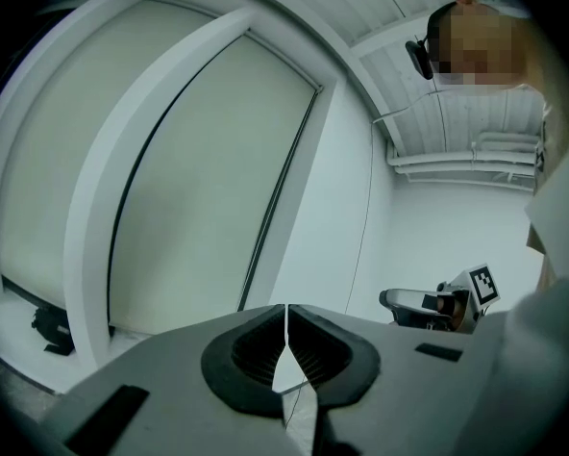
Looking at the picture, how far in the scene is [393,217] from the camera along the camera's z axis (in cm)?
164.4

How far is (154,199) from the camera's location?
54.1cm

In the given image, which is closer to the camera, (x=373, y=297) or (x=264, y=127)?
(x=264, y=127)

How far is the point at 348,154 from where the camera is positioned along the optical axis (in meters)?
0.946

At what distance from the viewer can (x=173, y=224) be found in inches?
23.96

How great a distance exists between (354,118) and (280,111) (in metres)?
0.632

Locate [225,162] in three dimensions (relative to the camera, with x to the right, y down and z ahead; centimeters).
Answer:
(-31.4, -35.4, 71.5)

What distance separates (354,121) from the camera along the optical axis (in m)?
0.991

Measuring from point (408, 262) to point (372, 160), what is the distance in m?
1.213

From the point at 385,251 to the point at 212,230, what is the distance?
1.893 metres

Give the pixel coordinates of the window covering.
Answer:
[209,191]

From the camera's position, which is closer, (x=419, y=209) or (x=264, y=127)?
(x=264, y=127)

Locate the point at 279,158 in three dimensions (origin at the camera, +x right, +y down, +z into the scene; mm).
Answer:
(-34, -454, 901)

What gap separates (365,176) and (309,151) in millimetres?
620

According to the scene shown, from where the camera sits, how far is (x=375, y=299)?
1457 millimetres

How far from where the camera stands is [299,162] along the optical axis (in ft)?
2.862

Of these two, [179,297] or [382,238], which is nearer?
[179,297]

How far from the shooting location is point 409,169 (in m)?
1.348
